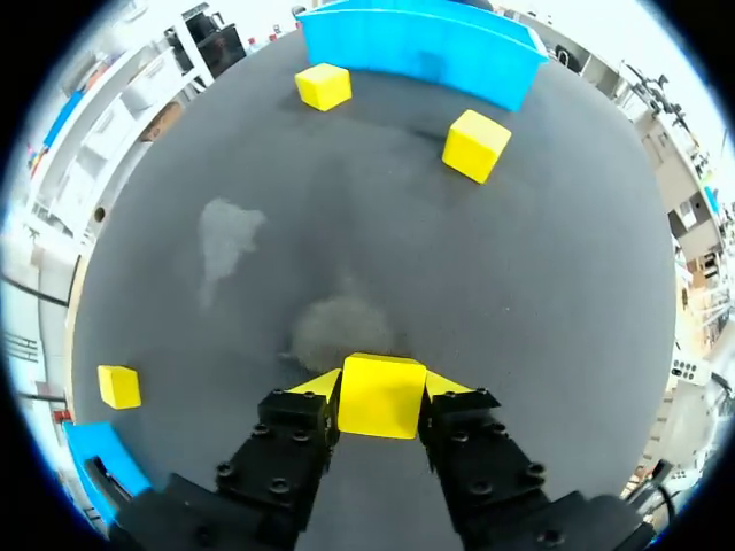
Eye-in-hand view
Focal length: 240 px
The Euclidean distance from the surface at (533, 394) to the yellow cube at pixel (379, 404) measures 9.0 cm.
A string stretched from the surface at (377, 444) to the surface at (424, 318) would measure 7.0 cm.
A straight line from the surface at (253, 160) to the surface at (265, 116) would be 5.8 cm long.
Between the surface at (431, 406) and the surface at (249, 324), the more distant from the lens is the surface at (249, 324).
